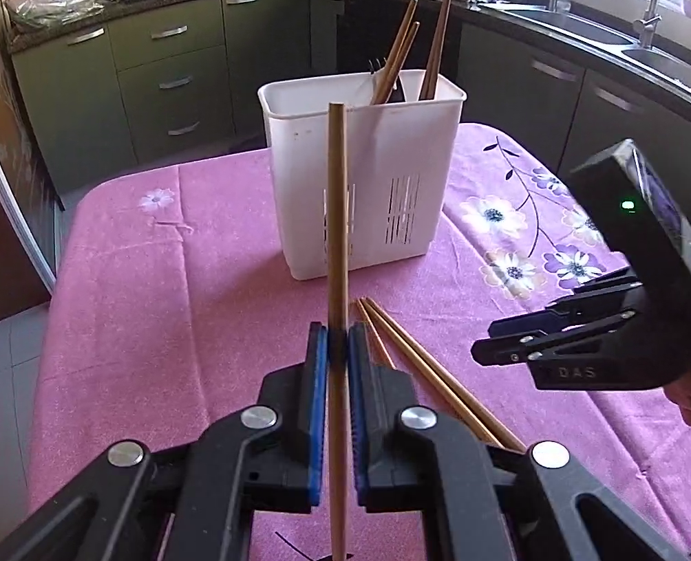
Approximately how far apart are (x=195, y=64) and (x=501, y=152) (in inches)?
56.36

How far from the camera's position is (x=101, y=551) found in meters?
0.045

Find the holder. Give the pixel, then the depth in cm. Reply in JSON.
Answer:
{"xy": [360, 174], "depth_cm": 29.3}

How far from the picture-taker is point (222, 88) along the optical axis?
1611 mm

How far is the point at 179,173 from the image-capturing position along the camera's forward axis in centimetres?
47.8

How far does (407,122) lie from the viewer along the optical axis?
0.270 meters

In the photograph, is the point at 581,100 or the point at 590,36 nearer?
the point at 581,100

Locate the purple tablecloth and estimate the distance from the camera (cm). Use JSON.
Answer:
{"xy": [119, 319], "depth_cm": 32.6}

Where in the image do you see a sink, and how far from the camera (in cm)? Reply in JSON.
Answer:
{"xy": [681, 75], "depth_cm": 80.4}

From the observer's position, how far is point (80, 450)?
0.794 ft

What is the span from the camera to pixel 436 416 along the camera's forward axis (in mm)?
82

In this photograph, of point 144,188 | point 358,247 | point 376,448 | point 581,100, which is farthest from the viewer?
point 581,100

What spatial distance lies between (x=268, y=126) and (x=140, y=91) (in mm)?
1533

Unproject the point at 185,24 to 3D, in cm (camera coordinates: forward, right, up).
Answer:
(133.3, -62.2, 97.7)

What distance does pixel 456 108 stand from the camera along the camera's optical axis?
0.897 feet

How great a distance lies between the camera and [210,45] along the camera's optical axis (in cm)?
144.6

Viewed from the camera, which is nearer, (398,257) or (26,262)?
(398,257)

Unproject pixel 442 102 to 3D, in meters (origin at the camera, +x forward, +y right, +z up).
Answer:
(0.265, 0.067, 0.120)

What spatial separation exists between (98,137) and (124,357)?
154.9 centimetres

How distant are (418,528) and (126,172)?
5.987 feet
